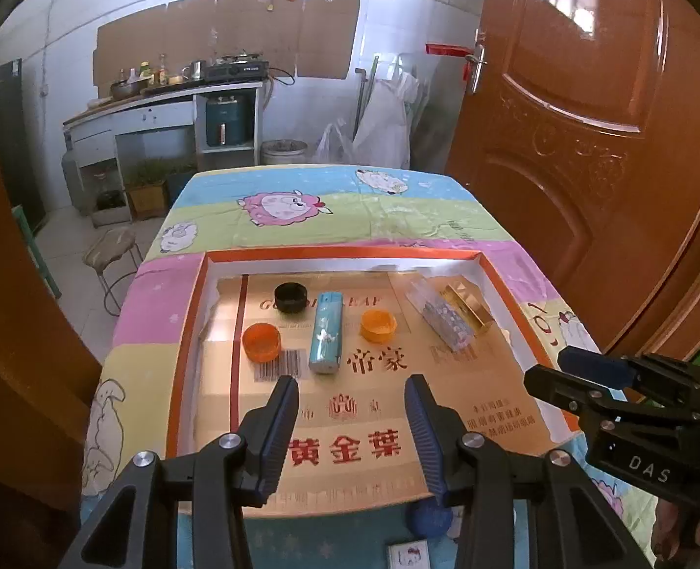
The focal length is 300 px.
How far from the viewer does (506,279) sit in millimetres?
352

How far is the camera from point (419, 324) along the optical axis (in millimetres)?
269

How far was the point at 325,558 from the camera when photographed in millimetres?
124

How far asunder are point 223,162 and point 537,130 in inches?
59.35

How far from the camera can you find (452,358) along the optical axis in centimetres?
24.5

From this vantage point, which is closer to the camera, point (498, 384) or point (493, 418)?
point (493, 418)

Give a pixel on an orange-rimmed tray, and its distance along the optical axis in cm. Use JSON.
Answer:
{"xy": [187, 339], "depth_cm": 20.2}

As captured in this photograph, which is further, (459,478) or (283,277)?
(283,277)

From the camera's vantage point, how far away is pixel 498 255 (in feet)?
1.291

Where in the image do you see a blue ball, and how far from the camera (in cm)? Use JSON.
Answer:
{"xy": [429, 518], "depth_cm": 13.8}

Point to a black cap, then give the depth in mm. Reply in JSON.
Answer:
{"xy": [290, 297], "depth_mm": 269}

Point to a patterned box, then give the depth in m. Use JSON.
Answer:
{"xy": [441, 317], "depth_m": 0.257}

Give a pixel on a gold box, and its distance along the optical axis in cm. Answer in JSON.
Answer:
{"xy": [469, 305], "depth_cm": 27.6}

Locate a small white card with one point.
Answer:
(408, 567)

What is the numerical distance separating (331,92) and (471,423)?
2.002m

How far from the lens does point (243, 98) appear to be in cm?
130.6

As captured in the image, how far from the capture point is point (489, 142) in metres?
0.782

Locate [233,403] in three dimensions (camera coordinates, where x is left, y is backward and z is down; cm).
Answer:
(8.3, -19.1, 8.4)

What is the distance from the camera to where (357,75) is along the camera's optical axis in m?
1.634

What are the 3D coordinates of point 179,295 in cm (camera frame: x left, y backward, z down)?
(16.8, -26.4, 0.9)

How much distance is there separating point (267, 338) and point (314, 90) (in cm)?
191.2

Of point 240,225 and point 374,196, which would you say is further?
point 374,196

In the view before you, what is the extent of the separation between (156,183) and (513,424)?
188.4 cm
